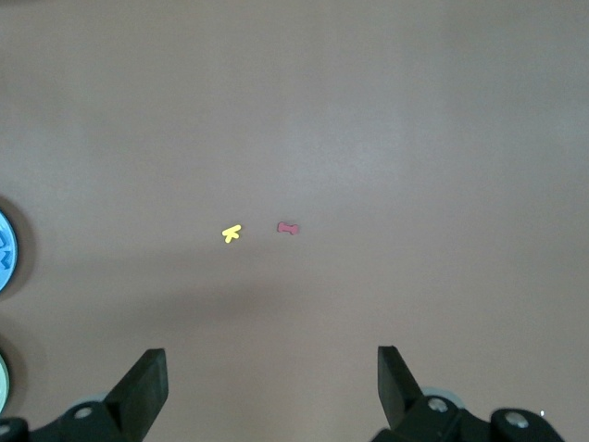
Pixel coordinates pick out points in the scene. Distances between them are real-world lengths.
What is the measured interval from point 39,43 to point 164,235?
1.225ft

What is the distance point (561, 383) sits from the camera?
645 mm

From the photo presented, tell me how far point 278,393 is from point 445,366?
30.6 cm

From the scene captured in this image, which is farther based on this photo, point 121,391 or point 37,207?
point 37,207

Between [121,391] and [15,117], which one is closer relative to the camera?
[121,391]

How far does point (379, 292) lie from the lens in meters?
0.628

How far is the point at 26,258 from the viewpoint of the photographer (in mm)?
614

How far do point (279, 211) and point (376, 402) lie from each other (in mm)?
388

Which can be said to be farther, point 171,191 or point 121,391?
point 171,191

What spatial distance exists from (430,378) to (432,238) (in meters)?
0.255

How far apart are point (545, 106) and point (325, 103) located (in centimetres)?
37.8

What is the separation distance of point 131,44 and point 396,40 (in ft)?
1.444

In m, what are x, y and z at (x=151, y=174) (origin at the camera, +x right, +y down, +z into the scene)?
(-0.242, -0.078, 0.606)

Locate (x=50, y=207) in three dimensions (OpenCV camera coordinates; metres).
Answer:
(-0.416, -0.024, 0.607)

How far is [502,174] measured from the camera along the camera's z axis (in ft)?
2.013

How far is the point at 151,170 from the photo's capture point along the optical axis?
1.986 feet

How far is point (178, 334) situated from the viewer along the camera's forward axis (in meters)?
0.628

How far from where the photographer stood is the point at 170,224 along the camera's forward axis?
2.011ft

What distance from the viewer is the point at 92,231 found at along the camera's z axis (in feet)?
2.008

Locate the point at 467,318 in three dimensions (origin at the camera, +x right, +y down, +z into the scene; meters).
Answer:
(0.308, 0.174, 0.634)

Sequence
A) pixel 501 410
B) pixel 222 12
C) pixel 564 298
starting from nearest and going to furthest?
pixel 501 410 < pixel 222 12 < pixel 564 298

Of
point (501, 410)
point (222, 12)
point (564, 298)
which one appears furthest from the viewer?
point (564, 298)

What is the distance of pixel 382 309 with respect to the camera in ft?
2.069
